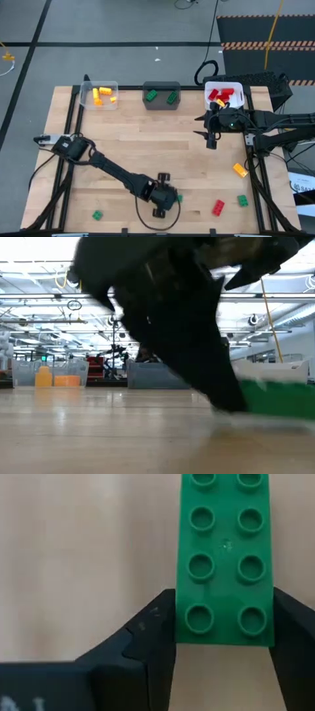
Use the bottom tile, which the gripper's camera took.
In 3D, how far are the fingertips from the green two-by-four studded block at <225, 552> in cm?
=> 2.6 cm
